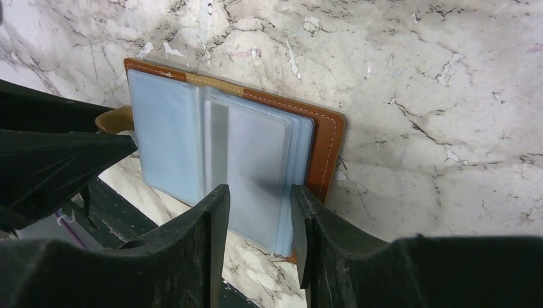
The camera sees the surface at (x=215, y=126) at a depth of six inches.
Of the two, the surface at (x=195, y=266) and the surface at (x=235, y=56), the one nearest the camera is the surface at (x=195, y=266).
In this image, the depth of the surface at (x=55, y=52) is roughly ten inches.
